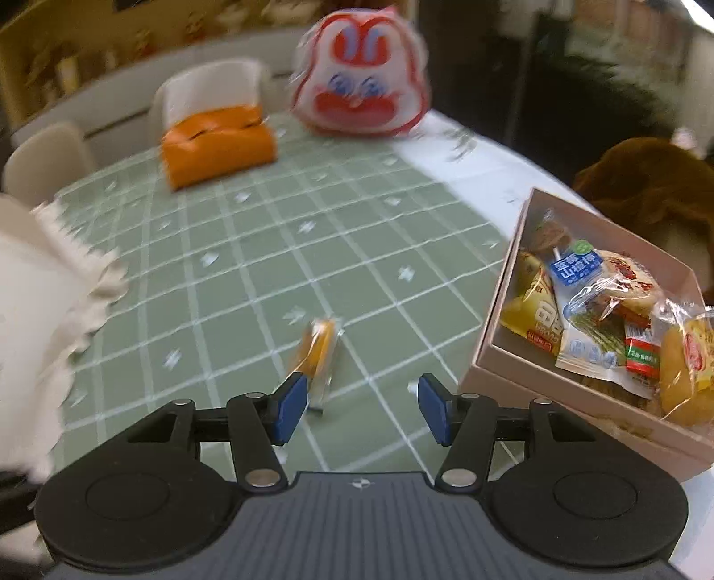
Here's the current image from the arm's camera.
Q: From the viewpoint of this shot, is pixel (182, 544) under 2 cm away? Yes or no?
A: no
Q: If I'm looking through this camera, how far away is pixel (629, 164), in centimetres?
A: 47.7 cm
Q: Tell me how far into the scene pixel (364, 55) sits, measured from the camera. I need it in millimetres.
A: 376 mm
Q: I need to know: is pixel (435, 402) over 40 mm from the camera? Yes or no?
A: yes
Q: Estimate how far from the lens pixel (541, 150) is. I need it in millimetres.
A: 1819 mm
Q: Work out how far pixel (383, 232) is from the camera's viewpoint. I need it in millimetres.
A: 311 mm
